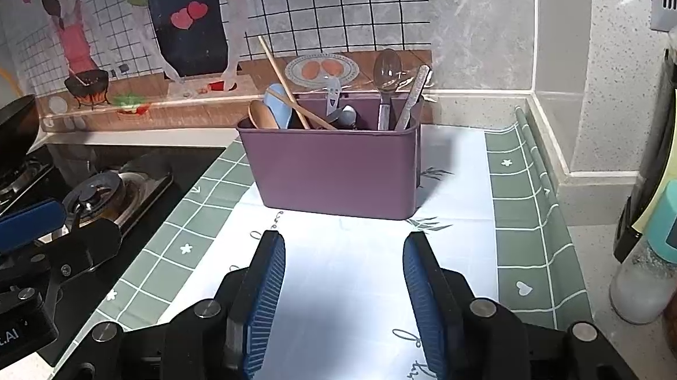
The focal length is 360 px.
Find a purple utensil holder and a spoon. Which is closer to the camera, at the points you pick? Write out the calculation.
Purple utensil holder: at (362, 172), depth ≈ 34.3 cm
Spoon: at (388, 65), depth ≈ 49.6 cm
Depths: 34.3 < 49.6
Answer: purple utensil holder
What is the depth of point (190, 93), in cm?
62.4
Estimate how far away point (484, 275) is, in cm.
28.6
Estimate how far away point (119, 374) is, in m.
0.06
